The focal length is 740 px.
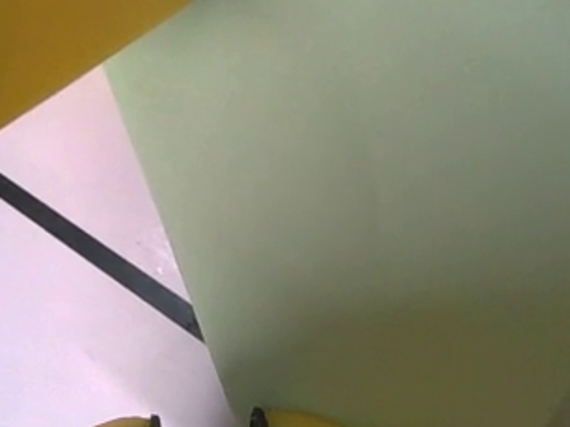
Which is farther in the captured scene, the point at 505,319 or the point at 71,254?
the point at 71,254

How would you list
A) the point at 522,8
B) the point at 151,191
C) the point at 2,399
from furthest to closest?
1. the point at 2,399
2. the point at 151,191
3. the point at 522,8

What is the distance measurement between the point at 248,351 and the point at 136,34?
0.043m

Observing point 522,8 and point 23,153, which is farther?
point 23,153

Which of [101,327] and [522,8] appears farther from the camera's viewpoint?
[101,327]

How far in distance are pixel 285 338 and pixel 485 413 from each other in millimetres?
24

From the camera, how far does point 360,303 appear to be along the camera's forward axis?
8.8cm

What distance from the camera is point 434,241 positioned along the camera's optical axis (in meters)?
0.082

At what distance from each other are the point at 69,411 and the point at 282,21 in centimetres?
7.0

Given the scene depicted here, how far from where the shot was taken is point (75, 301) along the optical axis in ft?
0.362

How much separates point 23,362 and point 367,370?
0.201ft

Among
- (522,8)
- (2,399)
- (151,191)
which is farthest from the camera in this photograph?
(2,399)

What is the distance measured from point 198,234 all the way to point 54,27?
0.122 ft

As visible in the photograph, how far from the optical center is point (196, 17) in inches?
3.58

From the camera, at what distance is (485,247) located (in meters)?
0.080

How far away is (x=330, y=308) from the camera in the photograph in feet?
0.295

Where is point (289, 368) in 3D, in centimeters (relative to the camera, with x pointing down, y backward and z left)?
(1.9, -9.4, 0.0)

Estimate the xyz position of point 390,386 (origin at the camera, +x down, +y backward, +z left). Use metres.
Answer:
(0.020, -0.088, -0.012)

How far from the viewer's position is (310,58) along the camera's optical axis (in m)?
0.085

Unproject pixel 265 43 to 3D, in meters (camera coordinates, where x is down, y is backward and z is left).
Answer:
(-0.020, -0.087, 0.002)

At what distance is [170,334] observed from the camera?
0.102 metres

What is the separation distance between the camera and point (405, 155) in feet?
0.269
